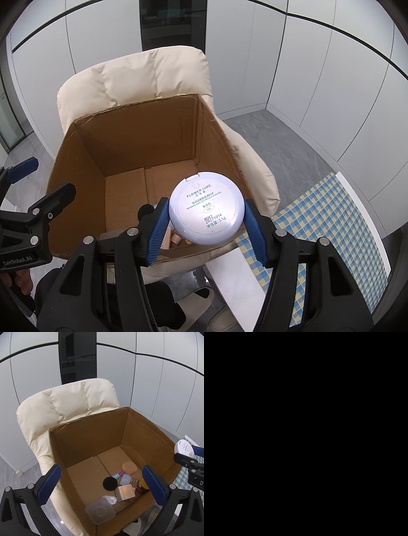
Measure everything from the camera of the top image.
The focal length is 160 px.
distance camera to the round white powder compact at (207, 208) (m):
0.10
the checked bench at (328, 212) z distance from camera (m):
0.32
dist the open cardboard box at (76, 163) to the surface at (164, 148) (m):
0.23
